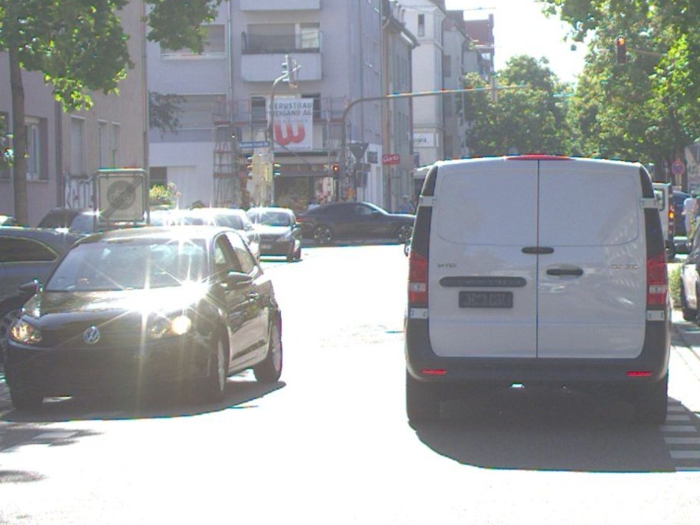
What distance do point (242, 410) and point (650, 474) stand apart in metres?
5.77

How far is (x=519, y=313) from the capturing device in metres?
18.1

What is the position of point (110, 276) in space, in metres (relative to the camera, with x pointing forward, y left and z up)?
(23.91, 2.10, -0.13)

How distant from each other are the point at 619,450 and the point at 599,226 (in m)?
1.80

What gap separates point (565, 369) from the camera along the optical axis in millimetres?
18000

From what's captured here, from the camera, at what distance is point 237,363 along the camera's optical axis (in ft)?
72.4

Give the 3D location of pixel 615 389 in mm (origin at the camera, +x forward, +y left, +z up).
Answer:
(19069, -1873, -891)

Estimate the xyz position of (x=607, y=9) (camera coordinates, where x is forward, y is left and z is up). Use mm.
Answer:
(43034, -4102, 4023)

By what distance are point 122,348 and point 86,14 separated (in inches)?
605

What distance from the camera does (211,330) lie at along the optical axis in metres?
22.1

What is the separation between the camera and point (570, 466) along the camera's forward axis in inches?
628

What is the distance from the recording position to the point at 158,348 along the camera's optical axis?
854 inches

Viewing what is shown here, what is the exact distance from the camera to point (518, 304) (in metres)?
18.2

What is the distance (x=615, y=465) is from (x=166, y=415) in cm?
512

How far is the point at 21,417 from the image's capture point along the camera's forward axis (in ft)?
68.1

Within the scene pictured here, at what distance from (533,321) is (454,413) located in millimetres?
948

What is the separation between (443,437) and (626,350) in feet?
4.46

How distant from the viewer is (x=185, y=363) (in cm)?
2174
